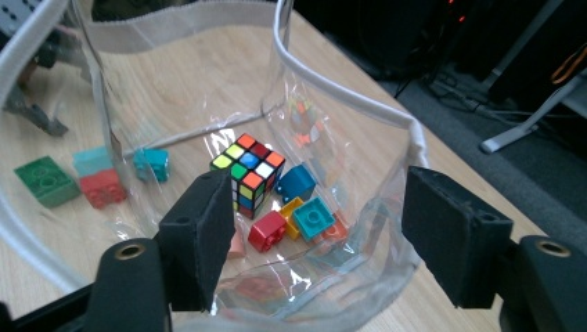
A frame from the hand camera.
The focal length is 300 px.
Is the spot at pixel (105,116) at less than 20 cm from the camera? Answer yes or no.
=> No.
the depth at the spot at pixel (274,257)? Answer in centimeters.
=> Somewhere near 31.0 cm.
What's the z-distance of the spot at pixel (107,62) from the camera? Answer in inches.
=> Maybe 9.0 in.
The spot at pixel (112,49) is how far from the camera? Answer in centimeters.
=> 22.0 cm.
